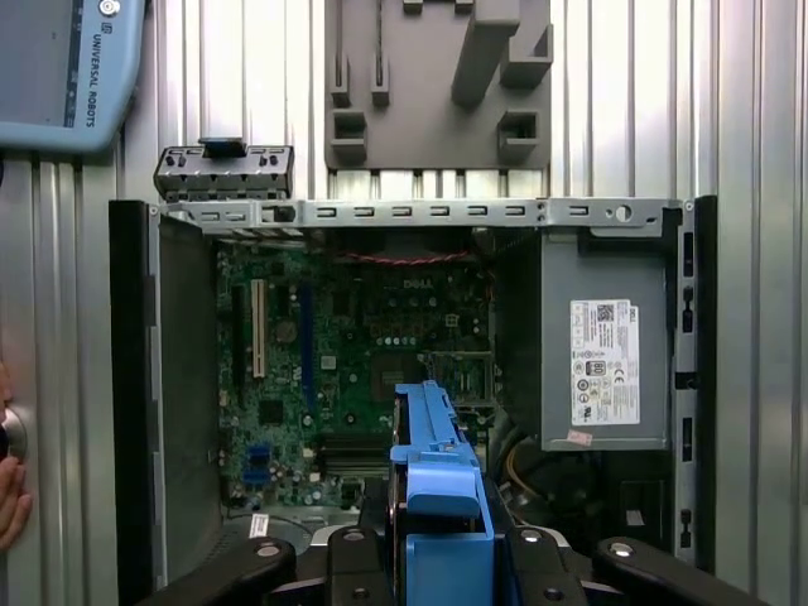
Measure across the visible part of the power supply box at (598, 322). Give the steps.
Actual size ≈ 13.0 cm
Opposite edges: (598, 237), (598, 448)
Apparent size = 448 - 237 = 211 px
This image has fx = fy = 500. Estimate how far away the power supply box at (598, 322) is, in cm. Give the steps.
Distance from the camera = focal length * actual size / apparent size = 500 * 13.0 / 211 = 30.8 cm
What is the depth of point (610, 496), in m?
0.449
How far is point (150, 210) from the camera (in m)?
0.296
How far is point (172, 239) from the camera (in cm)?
32.6
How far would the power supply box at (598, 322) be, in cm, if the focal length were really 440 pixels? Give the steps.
Distance from the camera = focal length * actual size / apparent size = 440 * 13.0 / 211 = 27.1 cm
